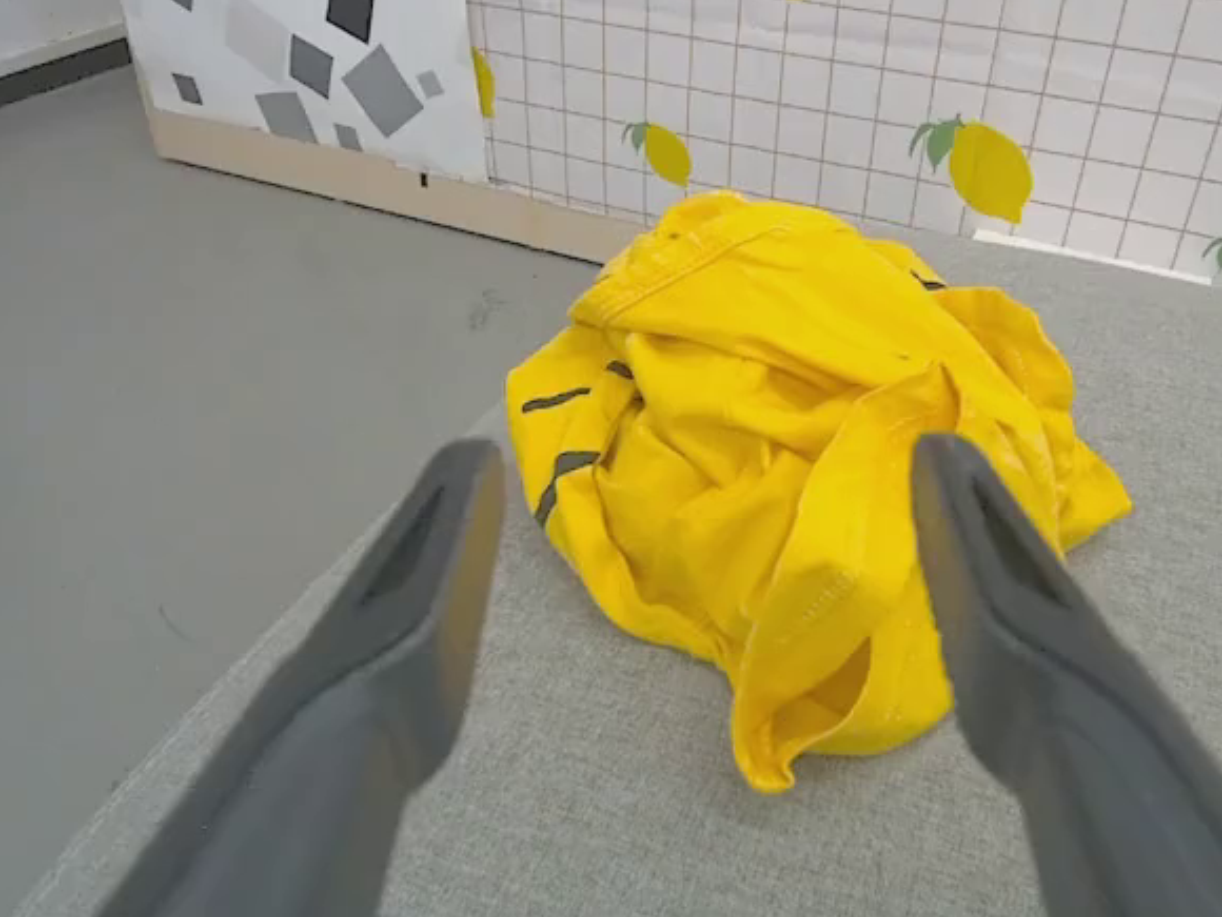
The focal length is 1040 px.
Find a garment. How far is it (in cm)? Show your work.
Position in the image: (765, 353)
Edges: (619, 623), (1003, 296)
Size in the image = sqrt((1003 - 619)**2 + (623 - 296)**2) = 504 px
Real size ~ 14.9 cm
Depth = focal length * real size / size in the image = 1040 * 14.9 / 504 = 30.7 cm
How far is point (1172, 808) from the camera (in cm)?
7.3
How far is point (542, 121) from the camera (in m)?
1.18
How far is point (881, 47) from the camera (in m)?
0.98
